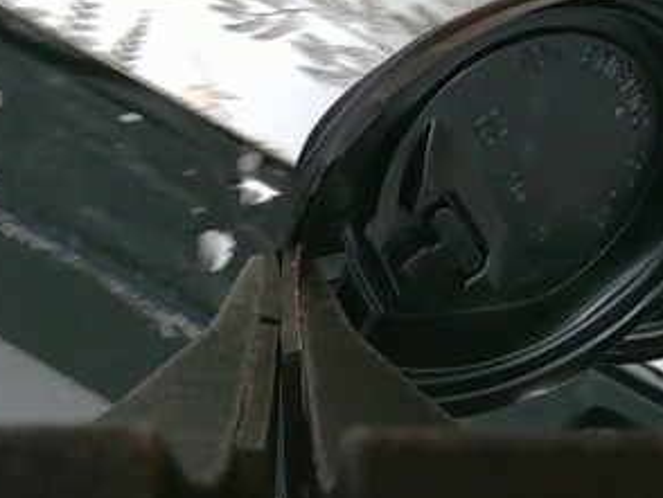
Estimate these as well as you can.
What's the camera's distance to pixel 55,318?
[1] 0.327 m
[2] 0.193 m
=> 1
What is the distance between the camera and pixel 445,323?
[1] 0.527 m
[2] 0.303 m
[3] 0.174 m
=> 3
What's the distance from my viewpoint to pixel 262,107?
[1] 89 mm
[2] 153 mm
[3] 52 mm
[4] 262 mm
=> 4
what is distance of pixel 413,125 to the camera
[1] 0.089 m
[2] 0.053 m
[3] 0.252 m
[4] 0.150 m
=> 4
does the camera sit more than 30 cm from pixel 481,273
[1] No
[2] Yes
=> 1
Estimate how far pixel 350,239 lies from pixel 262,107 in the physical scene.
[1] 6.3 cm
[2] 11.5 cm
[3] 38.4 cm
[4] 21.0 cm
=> 2
